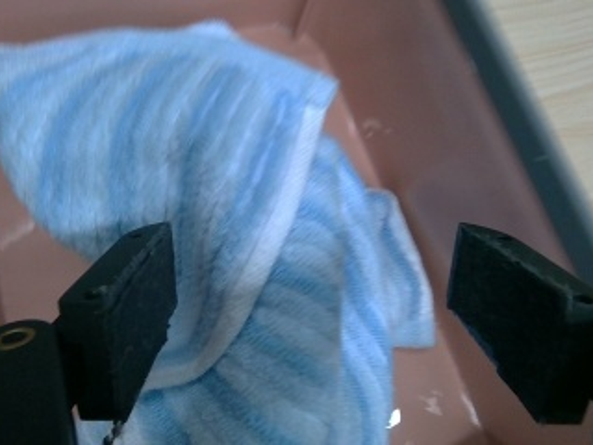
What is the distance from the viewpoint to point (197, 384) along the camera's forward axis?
0.374ft

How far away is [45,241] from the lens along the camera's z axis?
0.162m

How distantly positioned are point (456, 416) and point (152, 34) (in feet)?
0.666

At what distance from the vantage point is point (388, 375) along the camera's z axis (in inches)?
5.55

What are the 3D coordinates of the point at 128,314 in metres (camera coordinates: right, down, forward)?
(-0.030, 0.017, 0.071)

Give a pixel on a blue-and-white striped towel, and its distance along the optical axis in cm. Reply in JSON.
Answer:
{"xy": [256, 279], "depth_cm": 11.3}

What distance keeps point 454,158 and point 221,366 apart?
116 mm

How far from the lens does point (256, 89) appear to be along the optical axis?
12.3cm

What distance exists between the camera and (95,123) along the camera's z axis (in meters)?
0.122

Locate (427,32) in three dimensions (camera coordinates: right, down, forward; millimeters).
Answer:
(48, -70, 151)

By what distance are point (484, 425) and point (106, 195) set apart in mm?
188

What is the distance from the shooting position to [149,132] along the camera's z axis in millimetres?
119

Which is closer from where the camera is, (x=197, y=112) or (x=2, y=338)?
(x=2, y=338)

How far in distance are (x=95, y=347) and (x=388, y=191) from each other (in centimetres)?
15.3

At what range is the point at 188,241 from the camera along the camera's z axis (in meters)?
0.115

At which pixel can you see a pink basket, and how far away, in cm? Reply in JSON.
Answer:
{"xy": [403, 102], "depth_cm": 17.7}

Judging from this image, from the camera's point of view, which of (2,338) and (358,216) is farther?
(358,216)

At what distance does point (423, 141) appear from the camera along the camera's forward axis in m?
0.173
